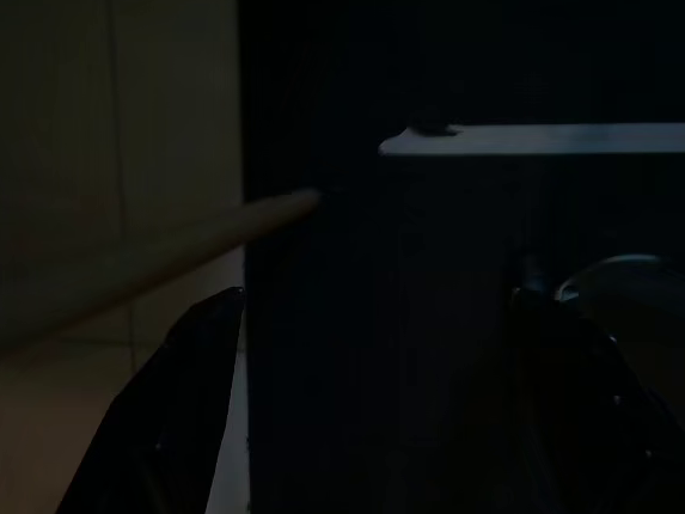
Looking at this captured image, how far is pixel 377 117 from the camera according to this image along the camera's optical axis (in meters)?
0.559

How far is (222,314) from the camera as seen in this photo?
0.096 m

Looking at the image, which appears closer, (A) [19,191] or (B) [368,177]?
(B) [368,177]

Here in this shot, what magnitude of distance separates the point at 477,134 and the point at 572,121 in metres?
0.102

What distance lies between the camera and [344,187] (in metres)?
0.578

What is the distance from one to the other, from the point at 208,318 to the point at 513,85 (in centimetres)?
52.8

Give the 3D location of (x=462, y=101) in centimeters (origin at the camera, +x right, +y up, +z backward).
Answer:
(13.3, 17.4, -54.2)

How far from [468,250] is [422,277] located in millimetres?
62

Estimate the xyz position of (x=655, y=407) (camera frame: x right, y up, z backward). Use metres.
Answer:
(0.044, -0.021, -0.068)

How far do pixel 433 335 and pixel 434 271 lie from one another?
0.257 feet

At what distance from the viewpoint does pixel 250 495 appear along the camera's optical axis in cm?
67.4

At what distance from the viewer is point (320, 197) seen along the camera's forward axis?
584 mm

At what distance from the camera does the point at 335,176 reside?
1.893 ft

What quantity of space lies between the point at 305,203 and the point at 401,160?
0.121m

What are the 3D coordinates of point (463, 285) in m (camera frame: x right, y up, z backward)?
(0.142, -0.033, -0.574)

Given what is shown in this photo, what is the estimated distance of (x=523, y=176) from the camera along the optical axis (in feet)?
1.780

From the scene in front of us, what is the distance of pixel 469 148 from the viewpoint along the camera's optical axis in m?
0.549

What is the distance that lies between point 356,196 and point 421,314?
6.35 inches

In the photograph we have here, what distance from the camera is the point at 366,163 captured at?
0.569 m

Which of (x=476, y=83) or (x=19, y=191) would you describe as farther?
(x=19, y=191)
